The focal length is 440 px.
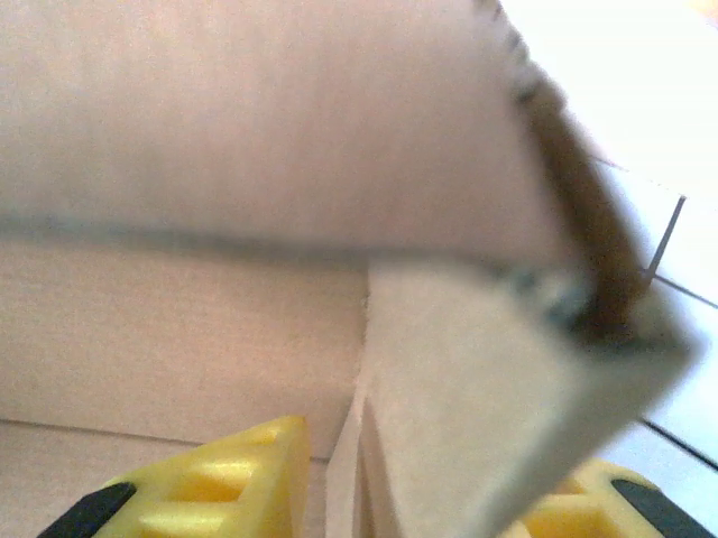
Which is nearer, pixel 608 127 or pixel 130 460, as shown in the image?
pixel 130 460

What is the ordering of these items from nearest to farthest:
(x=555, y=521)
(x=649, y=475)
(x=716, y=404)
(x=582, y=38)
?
(x=555, y=521)
(x=649, y=475)
(x=716, y=404)
(x=582, y=38)

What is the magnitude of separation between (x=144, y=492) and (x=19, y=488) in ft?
0.383

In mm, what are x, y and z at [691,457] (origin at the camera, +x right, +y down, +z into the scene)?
(136, 75, 179)

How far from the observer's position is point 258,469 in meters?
0.068

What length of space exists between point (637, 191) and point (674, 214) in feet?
0.092

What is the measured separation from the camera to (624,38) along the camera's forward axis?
283 millimetres

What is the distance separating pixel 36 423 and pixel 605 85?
0.369m

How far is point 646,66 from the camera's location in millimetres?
284

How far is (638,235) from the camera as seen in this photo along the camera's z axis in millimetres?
275

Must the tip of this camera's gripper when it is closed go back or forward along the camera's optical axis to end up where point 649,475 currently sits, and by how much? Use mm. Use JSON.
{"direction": "forward", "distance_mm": 79}

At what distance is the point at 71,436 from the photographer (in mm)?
153

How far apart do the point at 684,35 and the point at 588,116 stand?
2.71 inches

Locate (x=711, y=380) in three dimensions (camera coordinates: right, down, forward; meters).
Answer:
(0.166, 0.050, 0.207)

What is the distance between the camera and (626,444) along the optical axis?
179 millimetres

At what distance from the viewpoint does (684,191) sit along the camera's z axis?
30.7 cm

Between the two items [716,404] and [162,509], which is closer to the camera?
[162,509]

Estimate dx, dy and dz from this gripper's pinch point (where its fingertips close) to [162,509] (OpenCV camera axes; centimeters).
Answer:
(-2.8, -0.3, -3.5)

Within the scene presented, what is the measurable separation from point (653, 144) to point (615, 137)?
24 mm

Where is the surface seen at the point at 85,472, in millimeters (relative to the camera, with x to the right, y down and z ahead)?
(-91, 66, 146)

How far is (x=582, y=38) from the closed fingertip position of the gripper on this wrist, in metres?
0.318

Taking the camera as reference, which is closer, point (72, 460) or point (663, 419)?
point (72, 460)

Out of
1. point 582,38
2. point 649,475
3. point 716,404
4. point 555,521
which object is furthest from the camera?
point 582,38

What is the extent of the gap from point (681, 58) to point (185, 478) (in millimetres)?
345

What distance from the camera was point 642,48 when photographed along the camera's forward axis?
0.918ft

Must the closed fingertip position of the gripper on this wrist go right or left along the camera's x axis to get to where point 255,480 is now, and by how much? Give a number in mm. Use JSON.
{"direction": "left", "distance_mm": 17}

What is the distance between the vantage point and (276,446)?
75 mm
